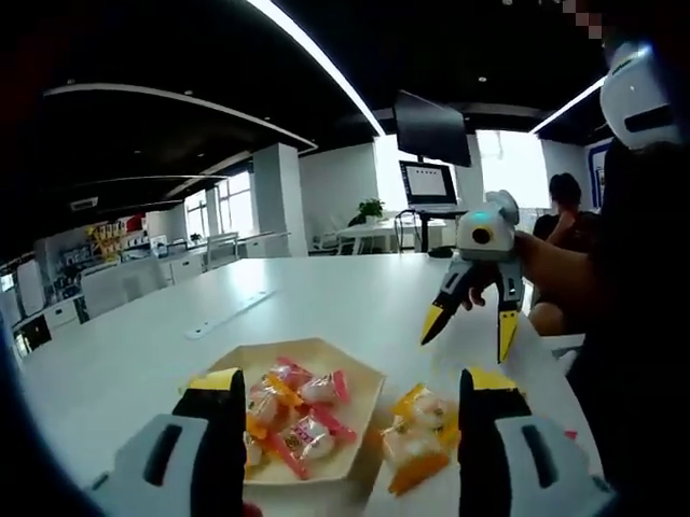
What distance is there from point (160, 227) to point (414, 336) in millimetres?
7143

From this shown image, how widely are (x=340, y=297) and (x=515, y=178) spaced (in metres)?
4.443

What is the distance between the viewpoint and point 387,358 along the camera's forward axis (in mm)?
268

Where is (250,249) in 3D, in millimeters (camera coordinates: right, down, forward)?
(-1311, -171, 2735)

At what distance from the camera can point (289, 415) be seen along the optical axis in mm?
155

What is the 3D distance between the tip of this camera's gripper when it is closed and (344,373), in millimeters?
121

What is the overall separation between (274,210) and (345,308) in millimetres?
3812

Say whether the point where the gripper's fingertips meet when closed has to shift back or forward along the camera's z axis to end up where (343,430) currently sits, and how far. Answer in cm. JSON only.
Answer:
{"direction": "forward", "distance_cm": 2.1}

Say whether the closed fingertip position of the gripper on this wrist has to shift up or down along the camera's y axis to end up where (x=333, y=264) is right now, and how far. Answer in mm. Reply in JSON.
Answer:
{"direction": "up", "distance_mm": 43}

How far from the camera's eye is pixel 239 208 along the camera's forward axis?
480.1 centimetres

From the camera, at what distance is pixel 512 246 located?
0.230 metres

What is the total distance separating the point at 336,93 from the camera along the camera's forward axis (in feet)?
8.539

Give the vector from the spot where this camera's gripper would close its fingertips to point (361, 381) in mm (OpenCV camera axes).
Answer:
(12, 69, 80)

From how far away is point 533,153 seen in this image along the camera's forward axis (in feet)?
9.725

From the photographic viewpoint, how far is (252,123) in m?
2.930

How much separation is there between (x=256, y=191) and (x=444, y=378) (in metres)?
4.442

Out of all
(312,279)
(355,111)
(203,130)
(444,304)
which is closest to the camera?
(444,304)

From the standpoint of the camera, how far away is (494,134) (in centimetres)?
320.5

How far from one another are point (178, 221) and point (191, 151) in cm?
323.6

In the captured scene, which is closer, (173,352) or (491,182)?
(173,352)

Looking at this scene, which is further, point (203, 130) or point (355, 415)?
point (203, 130)

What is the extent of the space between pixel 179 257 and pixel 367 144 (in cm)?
373.2

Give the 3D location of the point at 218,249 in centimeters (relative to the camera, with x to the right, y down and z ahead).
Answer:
(-150.6, -14.9, 224.3)

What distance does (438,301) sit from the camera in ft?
0.858

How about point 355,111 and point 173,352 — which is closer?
point 173,352

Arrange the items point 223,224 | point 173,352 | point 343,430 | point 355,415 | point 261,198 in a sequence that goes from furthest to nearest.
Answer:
1. point 223,224
2. point 261,198
3. point 173,352
4. point 355,415
5. point 343,430

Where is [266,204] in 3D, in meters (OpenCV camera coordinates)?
(-1.564, -1.074, 3.875)
